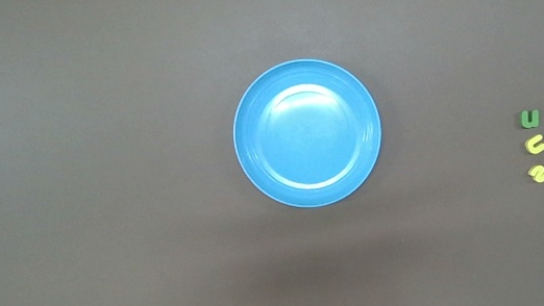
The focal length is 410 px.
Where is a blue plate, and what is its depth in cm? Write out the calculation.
Position in the image: (308, 133)
Opposite edges: (232, 133), (381, 133)
Span in pixels = 381 − 232 = 149 px
True span ≈ 19.9 cm
Distance from the camera = focal length × true span ÷ span in pixels = 410 × 19.9 ÷ 149 = 54.8 cm
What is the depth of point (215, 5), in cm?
53.3
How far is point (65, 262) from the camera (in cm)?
59.3
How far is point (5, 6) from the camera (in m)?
0.532
